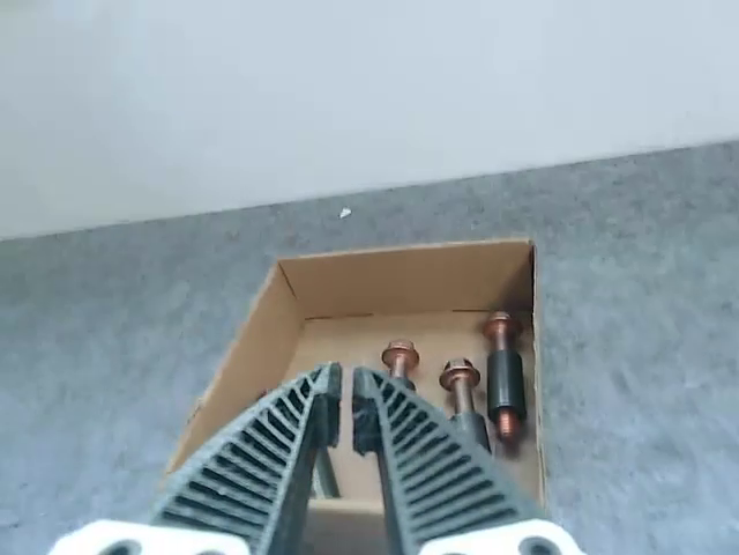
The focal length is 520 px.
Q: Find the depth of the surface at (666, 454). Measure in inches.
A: About 8.9 inches
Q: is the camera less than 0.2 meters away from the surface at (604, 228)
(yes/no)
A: No
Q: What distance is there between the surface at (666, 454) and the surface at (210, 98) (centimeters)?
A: About 39.9 centimeters
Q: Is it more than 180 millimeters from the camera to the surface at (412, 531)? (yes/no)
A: No
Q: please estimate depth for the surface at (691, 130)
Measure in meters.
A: About 0.379 meters
